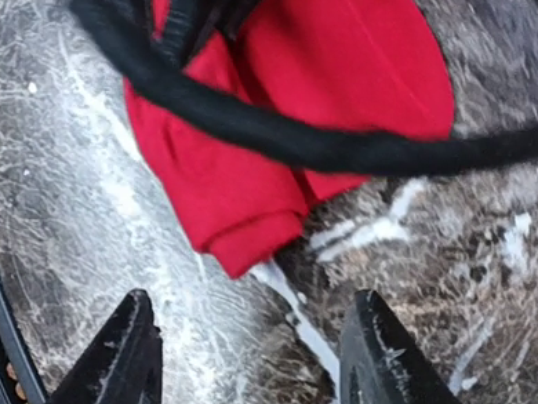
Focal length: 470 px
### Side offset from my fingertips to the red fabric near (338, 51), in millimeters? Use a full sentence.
Seen from the wrist camera, the red fabric near (338, 51) is offset from the fingertips by 28 mm to the right.

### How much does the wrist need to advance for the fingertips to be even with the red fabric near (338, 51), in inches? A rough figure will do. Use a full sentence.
Counting only the direction the gripper points, the red fabric near (338, 51) is ahead of the jaw tips by 4 in.

